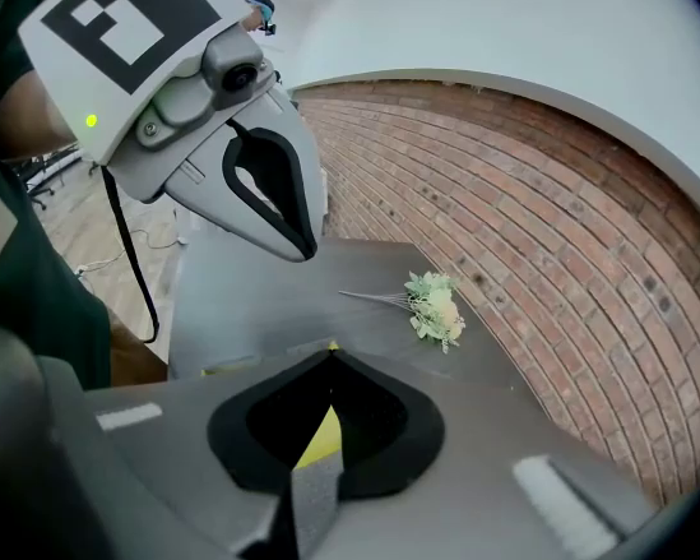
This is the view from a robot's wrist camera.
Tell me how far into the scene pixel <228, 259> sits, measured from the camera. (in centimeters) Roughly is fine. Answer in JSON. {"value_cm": 40}
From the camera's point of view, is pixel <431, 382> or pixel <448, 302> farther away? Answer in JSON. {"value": "pixel <448, 302>"}
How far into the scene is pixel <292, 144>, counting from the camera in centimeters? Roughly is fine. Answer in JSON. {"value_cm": 10}
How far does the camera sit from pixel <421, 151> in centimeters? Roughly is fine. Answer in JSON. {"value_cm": 75}
